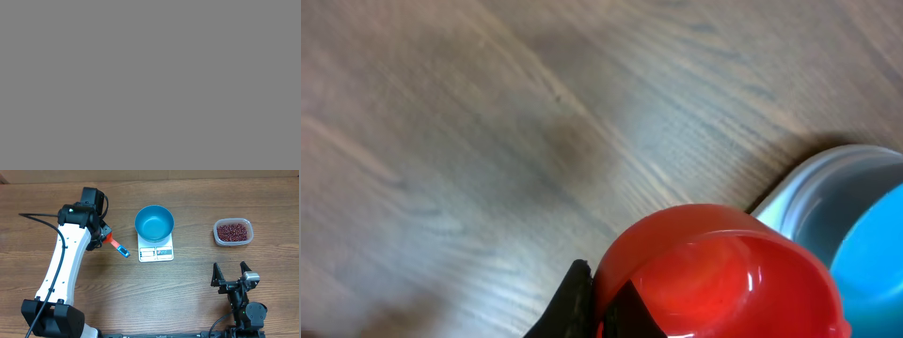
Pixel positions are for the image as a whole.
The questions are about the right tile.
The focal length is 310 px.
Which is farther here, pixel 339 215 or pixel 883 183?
pixel 339 215

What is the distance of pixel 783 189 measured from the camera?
0.883 feet

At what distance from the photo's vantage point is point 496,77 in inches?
10.23

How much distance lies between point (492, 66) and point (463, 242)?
0.164m

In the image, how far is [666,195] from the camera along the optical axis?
0.937ft

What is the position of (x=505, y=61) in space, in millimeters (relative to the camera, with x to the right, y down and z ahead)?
(-83, -92, 258)

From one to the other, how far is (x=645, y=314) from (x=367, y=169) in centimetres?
30.4

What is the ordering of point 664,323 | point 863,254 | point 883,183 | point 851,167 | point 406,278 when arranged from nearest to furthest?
point 664,323 < point 883,183 < point 851,167 < point 863,254 < point 406,278

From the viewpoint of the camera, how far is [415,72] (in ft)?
0.841

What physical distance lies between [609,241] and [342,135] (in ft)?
0.834

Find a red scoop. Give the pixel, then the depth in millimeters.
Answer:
[725,273], 103 millimeters

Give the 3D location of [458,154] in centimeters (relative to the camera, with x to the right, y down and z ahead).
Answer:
(-12.9, -1.3, 27.1)

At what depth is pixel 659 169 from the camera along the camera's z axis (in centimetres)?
28.0

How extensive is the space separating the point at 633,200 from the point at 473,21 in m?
0.206

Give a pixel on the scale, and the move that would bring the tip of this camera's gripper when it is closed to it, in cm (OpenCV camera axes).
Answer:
(799, 191), offset (16.9, -1.5, 16.4)

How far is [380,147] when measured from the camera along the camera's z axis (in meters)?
0.267

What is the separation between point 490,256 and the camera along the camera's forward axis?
0.290m

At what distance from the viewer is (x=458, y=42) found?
0.253m

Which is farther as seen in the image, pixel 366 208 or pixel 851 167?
pixel 366 208
